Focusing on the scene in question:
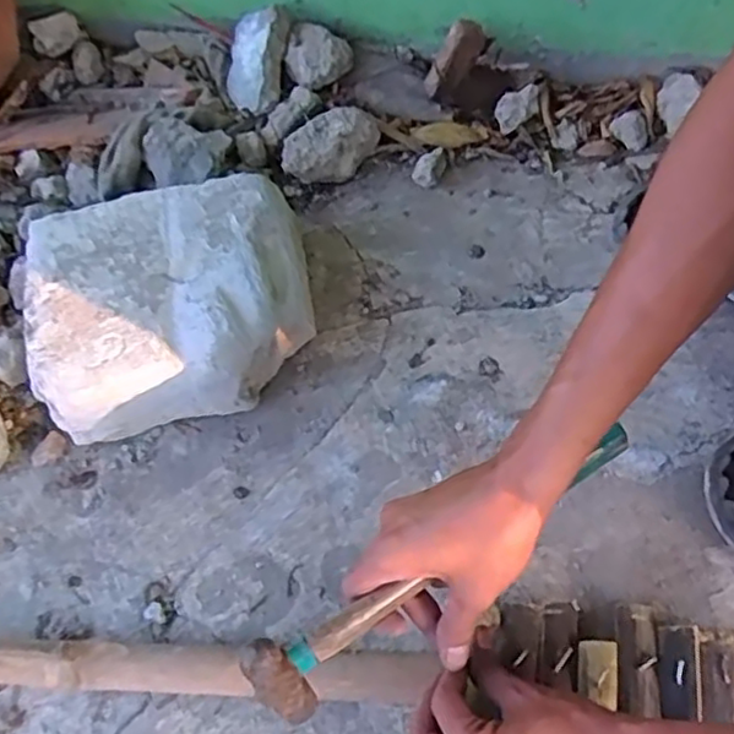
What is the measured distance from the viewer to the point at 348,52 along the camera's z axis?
2.755 ft

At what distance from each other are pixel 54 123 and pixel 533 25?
0.542 metres

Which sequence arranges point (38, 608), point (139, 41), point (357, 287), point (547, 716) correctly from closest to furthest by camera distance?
point (547, 716) → point (38, 608) → point (357, 287) → point (139, 41)

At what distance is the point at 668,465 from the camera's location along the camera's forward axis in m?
0.587

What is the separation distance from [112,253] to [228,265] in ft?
0.356

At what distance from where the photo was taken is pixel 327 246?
0.787 meters

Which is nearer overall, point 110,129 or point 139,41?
point 110,129

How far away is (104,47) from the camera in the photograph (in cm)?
99.5

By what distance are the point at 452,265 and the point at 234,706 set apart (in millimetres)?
427

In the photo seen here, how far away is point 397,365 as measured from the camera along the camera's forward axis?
2.290 feet

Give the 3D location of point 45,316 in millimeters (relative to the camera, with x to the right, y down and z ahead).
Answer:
(-264, -42, 675)

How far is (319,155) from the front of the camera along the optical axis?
0.797 metres

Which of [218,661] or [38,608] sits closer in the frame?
[218,661]

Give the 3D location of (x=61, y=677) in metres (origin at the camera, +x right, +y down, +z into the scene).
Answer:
(-0.222, 0.230, 0.596)

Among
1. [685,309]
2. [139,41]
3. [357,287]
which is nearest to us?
[685,309]

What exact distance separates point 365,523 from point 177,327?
0.733 ft

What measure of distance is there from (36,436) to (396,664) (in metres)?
0.405

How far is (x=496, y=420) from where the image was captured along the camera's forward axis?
639 millimetres

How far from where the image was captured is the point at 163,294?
664mm

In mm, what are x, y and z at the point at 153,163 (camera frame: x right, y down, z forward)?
(-213, -208, 811)

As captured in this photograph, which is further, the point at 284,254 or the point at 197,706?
the point at 284,254

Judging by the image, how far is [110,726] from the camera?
59.0 centimetres

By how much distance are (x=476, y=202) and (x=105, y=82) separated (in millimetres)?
479
